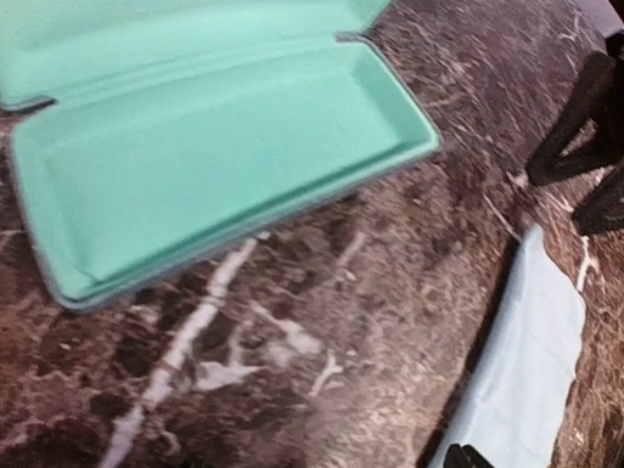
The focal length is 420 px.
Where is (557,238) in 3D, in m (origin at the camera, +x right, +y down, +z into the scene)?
(0.144, 0.002, 0.216)

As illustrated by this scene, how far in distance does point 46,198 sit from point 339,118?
12.1 centimetres

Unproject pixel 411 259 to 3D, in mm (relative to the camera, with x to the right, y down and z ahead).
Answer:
(41, 10, 168)

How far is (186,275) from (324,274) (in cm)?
4.9

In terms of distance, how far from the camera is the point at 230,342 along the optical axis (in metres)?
0.13

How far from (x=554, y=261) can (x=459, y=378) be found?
101mm

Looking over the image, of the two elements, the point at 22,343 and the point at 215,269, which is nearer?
the point at 22,343

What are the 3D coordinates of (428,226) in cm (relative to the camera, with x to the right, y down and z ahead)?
(5.1, -0.3, 17.8)

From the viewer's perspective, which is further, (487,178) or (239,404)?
(487,178)

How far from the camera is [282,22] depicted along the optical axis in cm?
15.3

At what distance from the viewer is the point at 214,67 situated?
5.85 inches

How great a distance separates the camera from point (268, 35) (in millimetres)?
152

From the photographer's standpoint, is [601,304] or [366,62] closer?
[366,62]

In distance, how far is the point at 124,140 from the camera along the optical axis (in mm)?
136

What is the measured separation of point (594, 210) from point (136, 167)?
0.602 feet

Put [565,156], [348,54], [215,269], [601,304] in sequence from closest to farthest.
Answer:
[215,269], [348,54], [565,156], [601,304]

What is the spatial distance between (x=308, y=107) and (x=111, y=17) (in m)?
0.09

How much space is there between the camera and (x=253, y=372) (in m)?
0.13

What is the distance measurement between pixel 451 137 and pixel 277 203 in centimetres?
10.9

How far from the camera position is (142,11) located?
0.13 meters

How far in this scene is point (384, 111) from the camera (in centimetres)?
18.1

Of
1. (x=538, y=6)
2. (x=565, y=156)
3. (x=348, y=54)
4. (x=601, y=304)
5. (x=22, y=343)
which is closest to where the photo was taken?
(x=22, y=343)

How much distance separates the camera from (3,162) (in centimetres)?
11.7
